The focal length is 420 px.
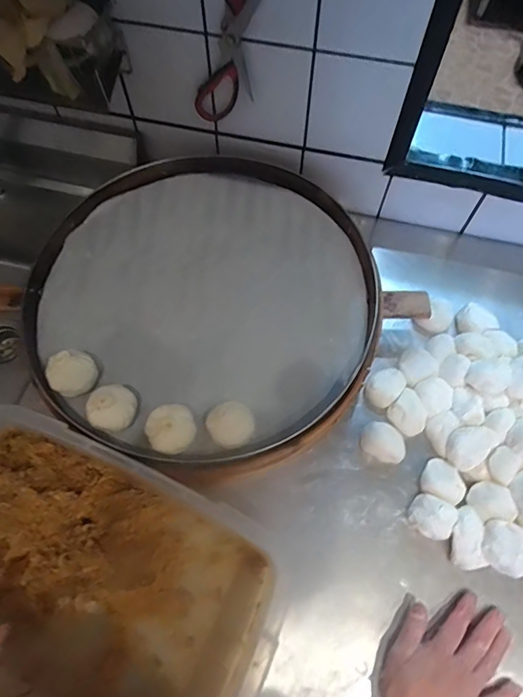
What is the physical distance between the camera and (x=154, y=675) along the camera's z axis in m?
0.493

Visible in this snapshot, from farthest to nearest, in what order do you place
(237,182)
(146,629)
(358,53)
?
(237,182) > (358,53) > (146,629)

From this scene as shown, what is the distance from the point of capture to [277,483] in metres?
0.583

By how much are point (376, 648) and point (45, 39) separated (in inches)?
33.12

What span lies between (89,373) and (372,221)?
563 mm

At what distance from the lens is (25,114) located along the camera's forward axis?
2.444 ft

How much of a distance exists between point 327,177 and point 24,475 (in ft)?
2.102

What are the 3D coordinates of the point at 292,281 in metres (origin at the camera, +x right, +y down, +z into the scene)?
(0.047, -0.102, 0.646)

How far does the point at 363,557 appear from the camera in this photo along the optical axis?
0.541m

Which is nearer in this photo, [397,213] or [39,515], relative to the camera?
[39,515]

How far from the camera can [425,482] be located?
0.561 meters

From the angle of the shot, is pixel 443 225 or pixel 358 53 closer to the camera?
pixel 358 53

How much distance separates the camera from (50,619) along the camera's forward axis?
505 millimetres

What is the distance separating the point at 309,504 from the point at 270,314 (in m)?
0.272

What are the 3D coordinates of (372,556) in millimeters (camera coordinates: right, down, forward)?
(142, 266, 540)

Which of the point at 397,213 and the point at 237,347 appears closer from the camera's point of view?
the point at 237,347

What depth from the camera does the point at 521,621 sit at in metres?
0.506

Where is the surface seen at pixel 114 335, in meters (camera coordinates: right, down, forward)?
(-0.214, -0.019, 0.612)

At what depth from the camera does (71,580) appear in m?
0.469

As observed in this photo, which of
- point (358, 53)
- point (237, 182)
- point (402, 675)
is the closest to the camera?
point (402, 675)

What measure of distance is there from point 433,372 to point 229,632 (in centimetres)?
44.0

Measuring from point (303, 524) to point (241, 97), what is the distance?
623 mm

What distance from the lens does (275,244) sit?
0.675m
